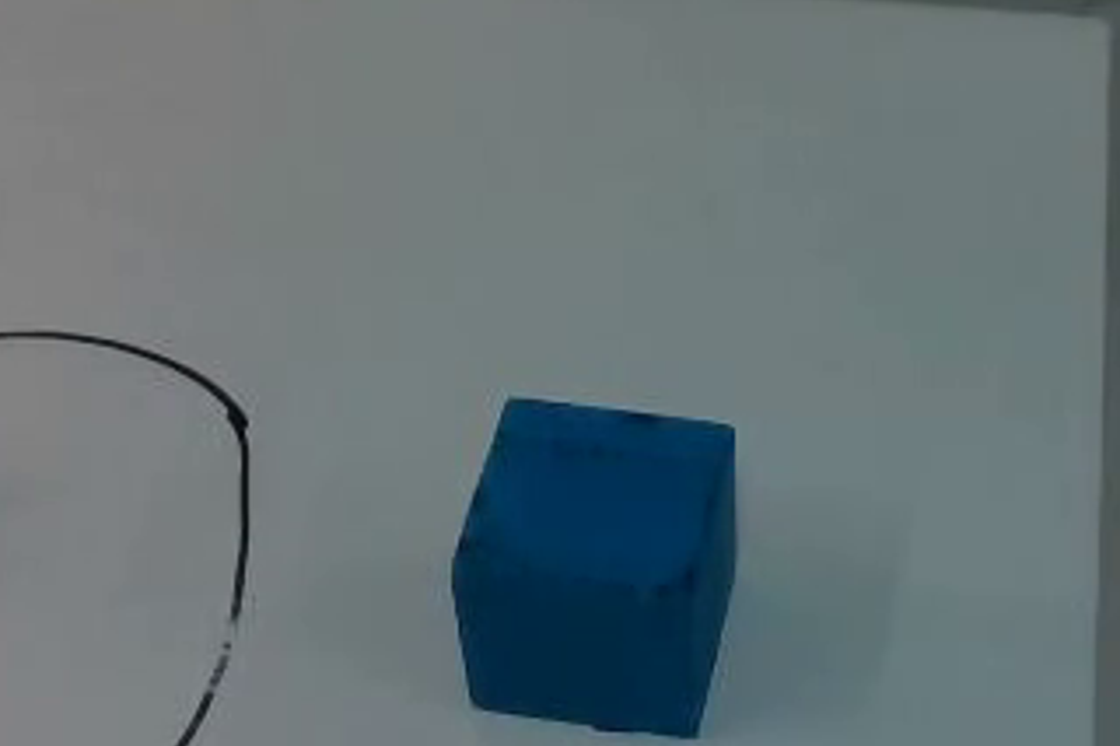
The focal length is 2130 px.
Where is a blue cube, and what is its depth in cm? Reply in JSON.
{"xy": [593, 565], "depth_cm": 41.8}
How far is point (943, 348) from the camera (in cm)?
52.9
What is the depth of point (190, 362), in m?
0.53
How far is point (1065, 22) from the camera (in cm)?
61.3
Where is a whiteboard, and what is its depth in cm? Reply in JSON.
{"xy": [96, 642], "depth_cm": 46.9}
